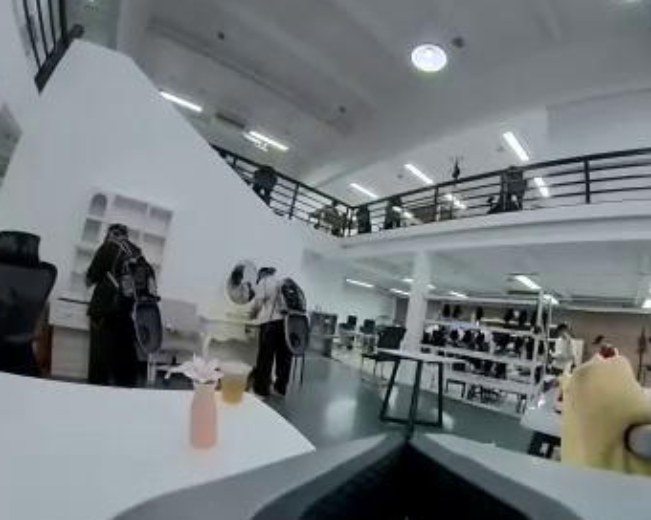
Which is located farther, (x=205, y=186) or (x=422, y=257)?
(x=422, y=257)

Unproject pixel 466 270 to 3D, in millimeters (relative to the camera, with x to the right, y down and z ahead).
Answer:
(2828, 172, 5377)

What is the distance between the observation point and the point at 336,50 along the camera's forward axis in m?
4.964

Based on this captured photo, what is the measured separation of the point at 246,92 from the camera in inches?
236.31

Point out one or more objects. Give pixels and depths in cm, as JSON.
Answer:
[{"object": "pink bottle", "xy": [202, 415], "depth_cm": 53.5}]

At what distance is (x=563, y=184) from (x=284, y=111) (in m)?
5.956

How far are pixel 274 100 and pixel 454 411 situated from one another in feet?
22.792

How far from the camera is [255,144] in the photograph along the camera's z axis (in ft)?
22.449

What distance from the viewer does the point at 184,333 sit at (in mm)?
3486

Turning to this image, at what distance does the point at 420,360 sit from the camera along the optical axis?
2534mm

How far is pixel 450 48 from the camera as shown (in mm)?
4205

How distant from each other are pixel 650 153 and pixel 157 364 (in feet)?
23.470

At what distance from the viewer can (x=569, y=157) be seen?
3.406 meters

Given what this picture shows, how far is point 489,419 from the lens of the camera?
2875mm

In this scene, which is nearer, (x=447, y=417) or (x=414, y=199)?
(x=447, y=417)

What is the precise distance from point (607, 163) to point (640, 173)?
0.524 m

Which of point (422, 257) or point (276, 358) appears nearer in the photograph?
point (276, 358)

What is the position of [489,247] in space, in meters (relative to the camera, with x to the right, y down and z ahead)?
(2.542, -0.250, 4.058)
